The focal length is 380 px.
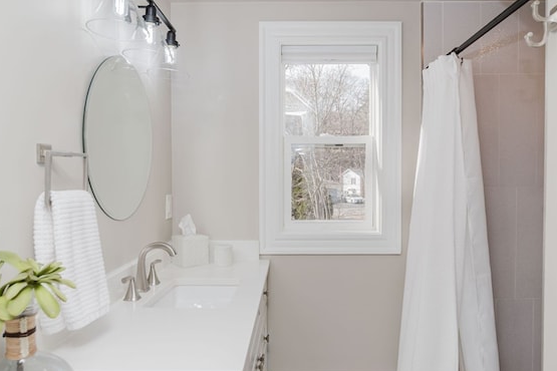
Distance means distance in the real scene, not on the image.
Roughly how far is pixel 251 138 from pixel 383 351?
1.43 meters

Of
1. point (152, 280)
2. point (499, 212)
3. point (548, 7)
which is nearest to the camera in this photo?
point (548, 7)

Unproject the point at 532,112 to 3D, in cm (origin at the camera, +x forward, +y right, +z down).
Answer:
(202, 139, -40)

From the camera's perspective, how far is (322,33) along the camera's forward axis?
82.1 inches

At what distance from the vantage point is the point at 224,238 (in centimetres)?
217

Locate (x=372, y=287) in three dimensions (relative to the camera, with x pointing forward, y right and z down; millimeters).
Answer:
(2141, 539, 581)

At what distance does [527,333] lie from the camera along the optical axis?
2045 mm

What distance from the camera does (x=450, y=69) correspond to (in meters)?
1.64

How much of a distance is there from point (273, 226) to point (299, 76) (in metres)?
0.89

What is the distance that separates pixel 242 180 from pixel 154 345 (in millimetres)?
1199

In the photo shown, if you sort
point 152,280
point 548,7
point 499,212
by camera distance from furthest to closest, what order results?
1. point 499,212
2. point 152,280
3. point 548,7

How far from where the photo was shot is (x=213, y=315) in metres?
1.27

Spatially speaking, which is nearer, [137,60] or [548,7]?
[548,7]

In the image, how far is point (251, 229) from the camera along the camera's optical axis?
2.17m

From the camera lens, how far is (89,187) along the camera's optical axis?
4.24ft

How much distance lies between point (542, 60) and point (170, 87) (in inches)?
80.9

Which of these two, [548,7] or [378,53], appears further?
[378,53]

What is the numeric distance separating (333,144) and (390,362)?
1.29m

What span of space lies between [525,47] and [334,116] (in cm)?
109

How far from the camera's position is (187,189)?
7.12 ft

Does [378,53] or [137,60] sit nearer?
[137,60]

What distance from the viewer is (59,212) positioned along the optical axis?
99 centimetres

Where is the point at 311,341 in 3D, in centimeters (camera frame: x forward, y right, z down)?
(216, 19, 89)
